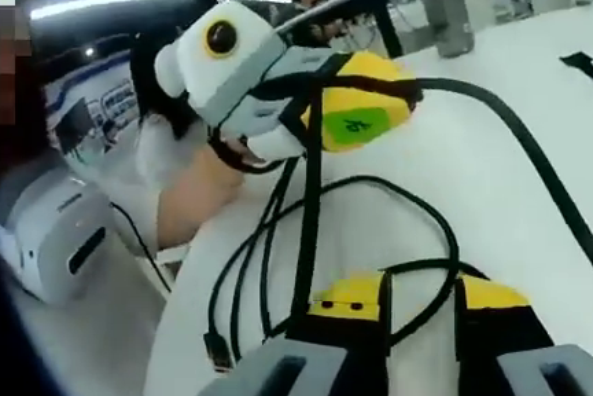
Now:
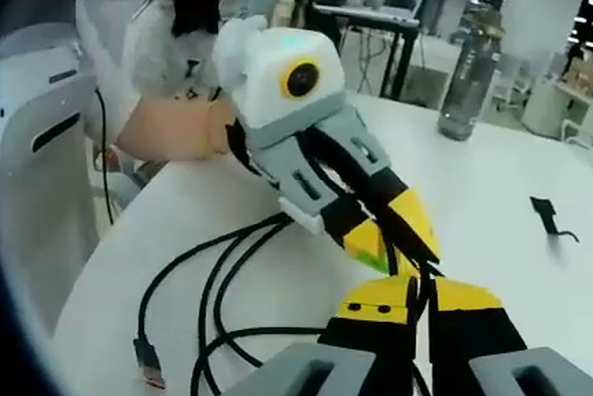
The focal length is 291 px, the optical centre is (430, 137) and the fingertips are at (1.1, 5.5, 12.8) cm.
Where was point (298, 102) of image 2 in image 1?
[231, 59]
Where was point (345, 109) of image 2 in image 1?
[287, 50]
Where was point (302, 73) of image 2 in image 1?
[216, 31]
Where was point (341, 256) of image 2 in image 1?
[379, 202]
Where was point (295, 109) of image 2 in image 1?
[234, 68]
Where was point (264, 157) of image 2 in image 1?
[227, 124]
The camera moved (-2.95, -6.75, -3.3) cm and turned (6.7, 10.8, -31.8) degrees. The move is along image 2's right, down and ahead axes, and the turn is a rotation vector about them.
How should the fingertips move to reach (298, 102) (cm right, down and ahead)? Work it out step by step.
Match in image 1: (231, 59)
Lens distortion: too large to triangulate
Depth by eye ≈ 14.8 cm
Right of the camera ≈ -7.3 cm
Down from the camera ≈ -1.9 cm
Offset = (right, down, depth) − fingertips = (-7.3, -1.9, 14.8) − (1.1, 5.5, 12.8) = (-8.4, -7.4, 2.0) cm
Between the fingers? no
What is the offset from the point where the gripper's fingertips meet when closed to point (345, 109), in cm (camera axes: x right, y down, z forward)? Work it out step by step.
Match in image 1: (287, 50)
Lens distortion: too large to triangulate
Depth by eye ≈ 19.2 cm
Right of the camera ≈ -5.8 cm
Down from the camera ≈ -1.9 cm
Offset = (right, down, depth) − fingertips = (-5.8, -1.9, 19.2) − (1.1, 5.5, 12.8) = (-6.9, -7.4, 6.4) cm
Between the fingers? no
